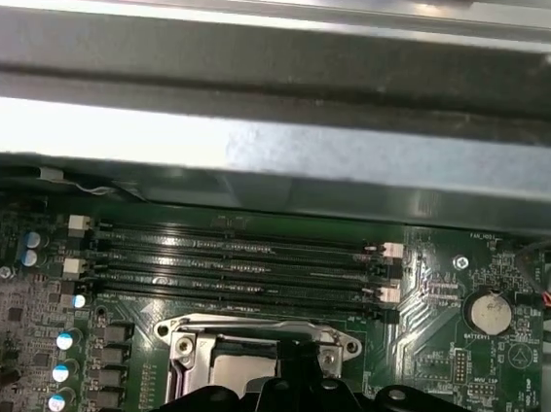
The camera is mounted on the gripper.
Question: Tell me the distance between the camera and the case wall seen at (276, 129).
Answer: 5 centimetres

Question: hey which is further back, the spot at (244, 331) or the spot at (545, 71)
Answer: the spot at (244, 331)

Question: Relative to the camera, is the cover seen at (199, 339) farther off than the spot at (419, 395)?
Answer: yes

